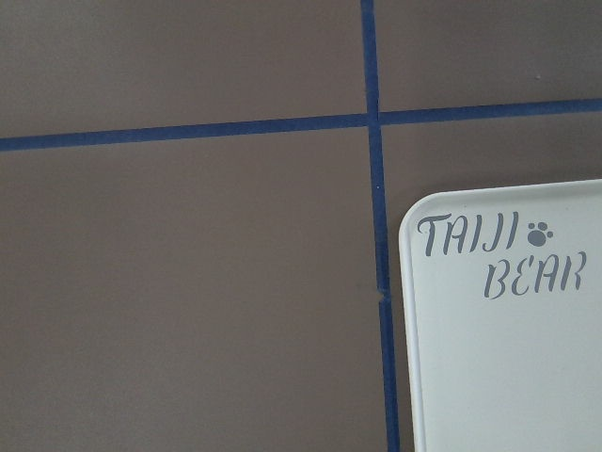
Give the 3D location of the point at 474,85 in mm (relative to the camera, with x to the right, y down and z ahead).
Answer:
(132, -109, 334)

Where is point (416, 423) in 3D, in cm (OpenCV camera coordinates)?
(8.8, 14.9, 33.5)

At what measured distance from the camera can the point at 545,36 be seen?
33.3 cm

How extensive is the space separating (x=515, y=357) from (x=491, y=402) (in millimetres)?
40

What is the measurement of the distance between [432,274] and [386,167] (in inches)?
3.54

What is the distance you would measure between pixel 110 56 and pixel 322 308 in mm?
251

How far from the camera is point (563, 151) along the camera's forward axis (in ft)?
1.103

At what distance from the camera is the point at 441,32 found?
1.090ft

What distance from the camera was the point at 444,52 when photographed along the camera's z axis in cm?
33.3

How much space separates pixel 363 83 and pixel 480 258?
16.1cm

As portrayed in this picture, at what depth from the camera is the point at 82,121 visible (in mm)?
334

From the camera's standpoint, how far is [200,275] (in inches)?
13.37

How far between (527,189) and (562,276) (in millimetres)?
74

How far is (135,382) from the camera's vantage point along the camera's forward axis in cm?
34.2

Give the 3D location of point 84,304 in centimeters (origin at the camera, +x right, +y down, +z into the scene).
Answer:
(-16.9, 5.9, 34.0)

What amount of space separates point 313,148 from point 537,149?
0.565ft

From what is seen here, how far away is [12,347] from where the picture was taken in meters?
0.341

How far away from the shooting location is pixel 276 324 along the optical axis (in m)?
0.341
